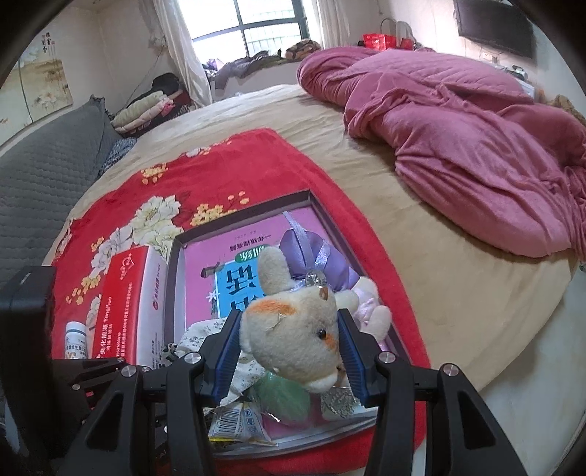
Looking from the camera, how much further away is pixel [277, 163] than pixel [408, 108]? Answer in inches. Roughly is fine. 6
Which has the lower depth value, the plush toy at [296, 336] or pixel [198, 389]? pixel [198, 389]
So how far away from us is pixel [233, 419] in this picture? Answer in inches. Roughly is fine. 6
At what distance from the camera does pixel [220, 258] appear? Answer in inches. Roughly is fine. 12
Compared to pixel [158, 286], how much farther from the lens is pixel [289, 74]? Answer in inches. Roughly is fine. 74
